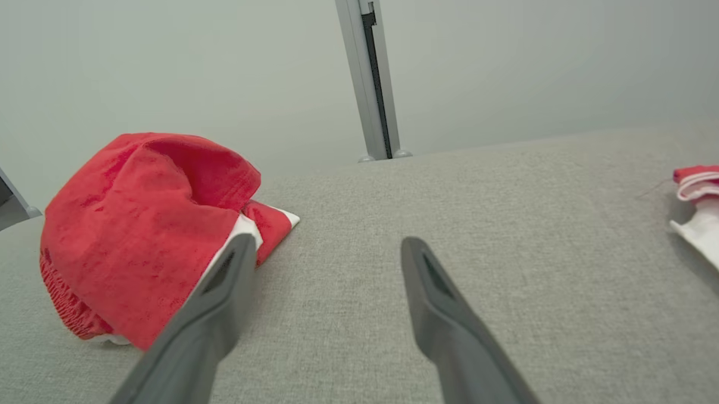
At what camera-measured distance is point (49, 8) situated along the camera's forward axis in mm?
654

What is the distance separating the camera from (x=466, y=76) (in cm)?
64.6

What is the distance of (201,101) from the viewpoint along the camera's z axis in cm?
72.1

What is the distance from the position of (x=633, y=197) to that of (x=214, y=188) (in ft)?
1.01

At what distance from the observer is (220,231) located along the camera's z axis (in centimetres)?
23.4

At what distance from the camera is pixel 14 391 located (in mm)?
221

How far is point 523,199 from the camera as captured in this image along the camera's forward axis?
0.30 metres

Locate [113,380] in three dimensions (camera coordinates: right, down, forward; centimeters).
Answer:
(-15.5, 11.2, 21.3)

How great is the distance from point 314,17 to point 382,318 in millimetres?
561

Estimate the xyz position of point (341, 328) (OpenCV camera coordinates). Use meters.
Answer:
(-0.011, 0.075, 0.216)

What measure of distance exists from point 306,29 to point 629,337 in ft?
2.03

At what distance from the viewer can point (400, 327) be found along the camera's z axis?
0.21 metres

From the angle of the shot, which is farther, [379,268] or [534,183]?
[534,183]

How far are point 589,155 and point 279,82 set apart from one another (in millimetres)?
521

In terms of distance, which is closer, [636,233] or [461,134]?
[636,233]

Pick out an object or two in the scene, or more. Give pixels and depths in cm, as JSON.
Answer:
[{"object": "garment", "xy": [145, 222], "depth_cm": 20.3}]

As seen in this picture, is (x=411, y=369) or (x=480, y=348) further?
(x=411, y=369)

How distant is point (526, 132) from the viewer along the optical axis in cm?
68.1
